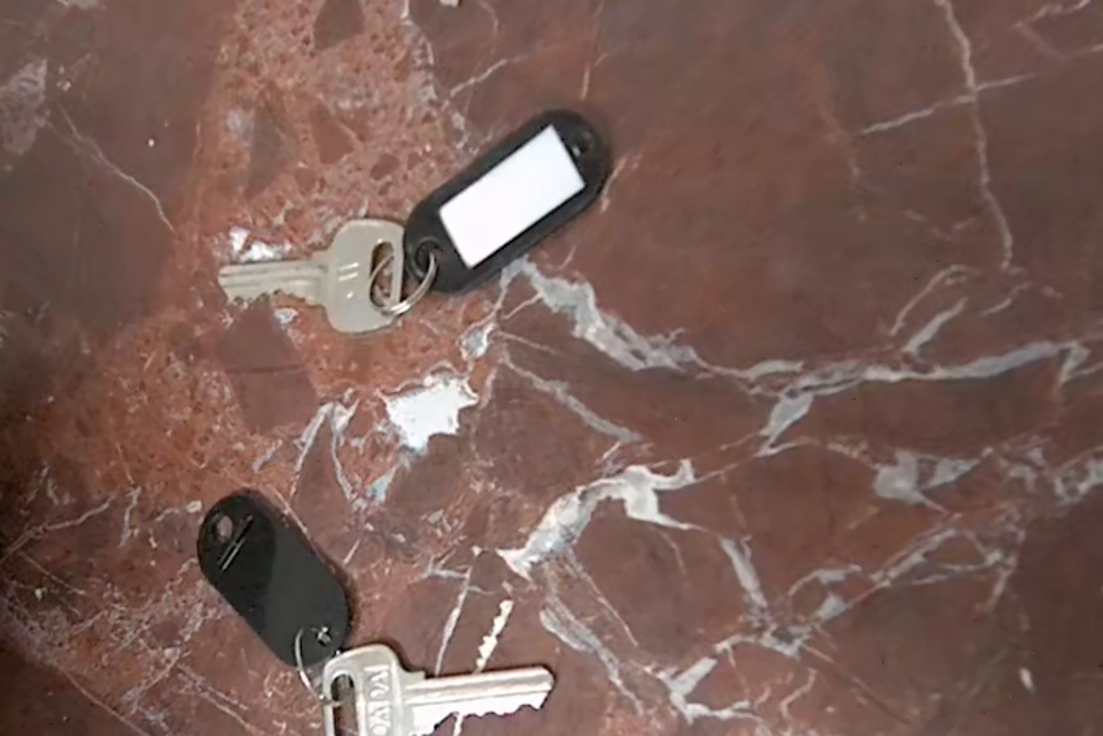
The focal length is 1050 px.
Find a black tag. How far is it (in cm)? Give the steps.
Location: (532, 184)
Opposite edges: (414, 268), (599, 136)
Size in pixels = sqrt((599 - 414)^2 + (268 - 136)^2) = 227 px
Actual size: about 4.7 cm
Depth = focal length * actual size / size in pixels = 1050 * 4.7 / 227 = 21.7 cm
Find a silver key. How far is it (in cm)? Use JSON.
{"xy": [377, 702], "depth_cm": 23.0}
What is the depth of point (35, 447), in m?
0.29
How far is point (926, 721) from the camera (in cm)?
18.4
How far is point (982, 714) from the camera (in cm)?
18.0
